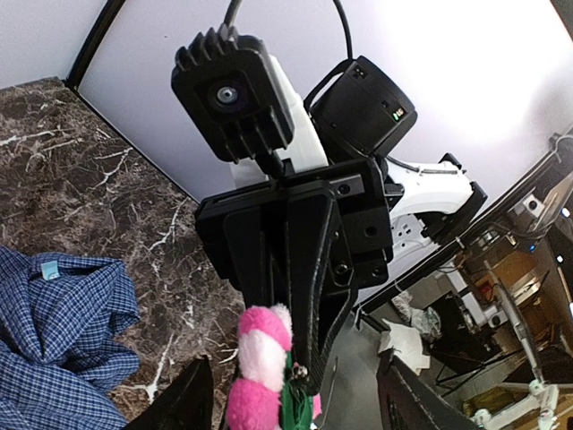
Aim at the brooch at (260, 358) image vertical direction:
up
